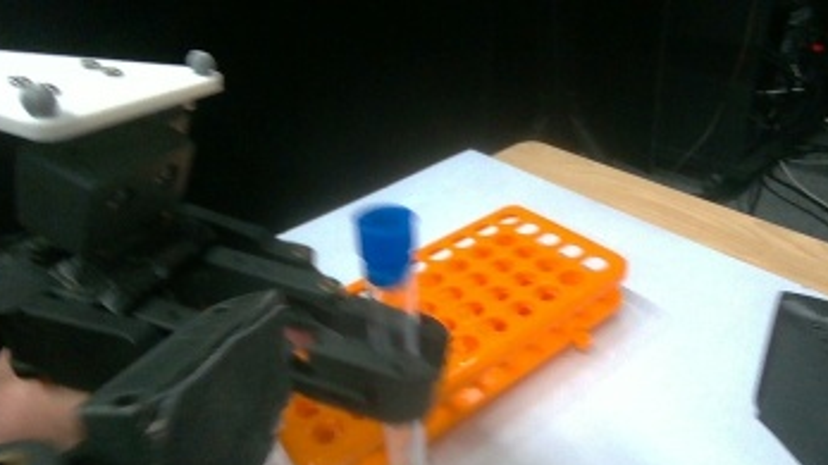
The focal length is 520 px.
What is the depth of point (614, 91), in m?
1.494
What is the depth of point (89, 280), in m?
0.150
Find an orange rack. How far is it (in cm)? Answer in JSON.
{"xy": [516, 280], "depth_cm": 35.6}
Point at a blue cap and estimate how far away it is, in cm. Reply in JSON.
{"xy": [382, 220], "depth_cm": 14.6}
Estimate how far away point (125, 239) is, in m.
0.160
